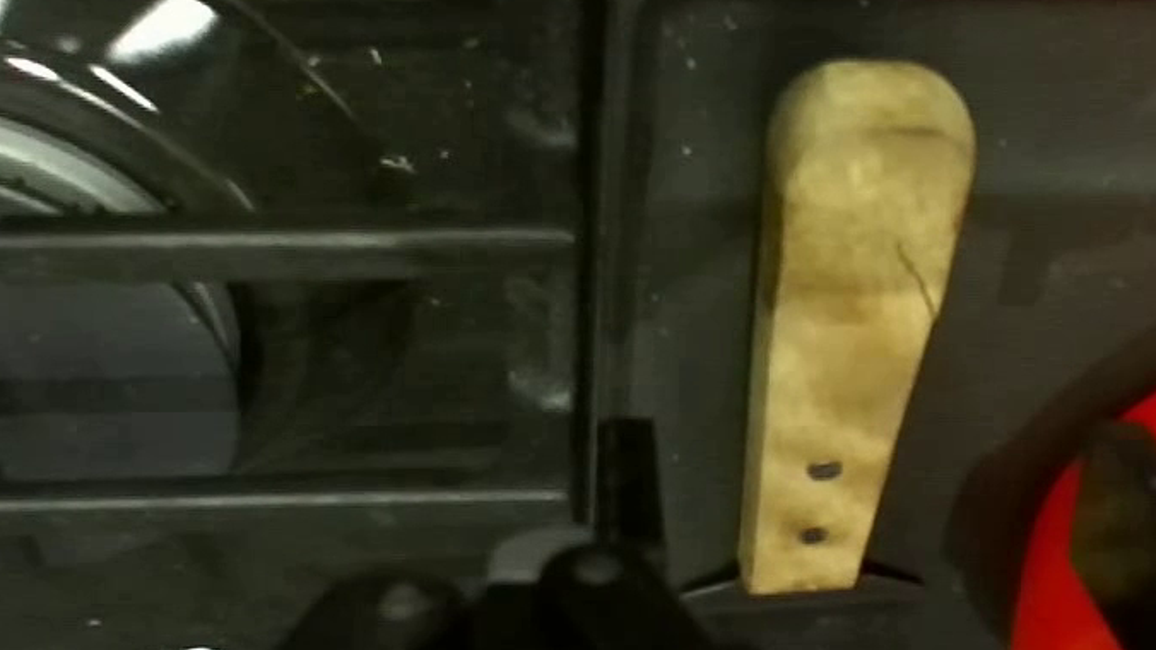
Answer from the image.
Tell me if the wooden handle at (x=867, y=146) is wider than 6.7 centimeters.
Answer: no
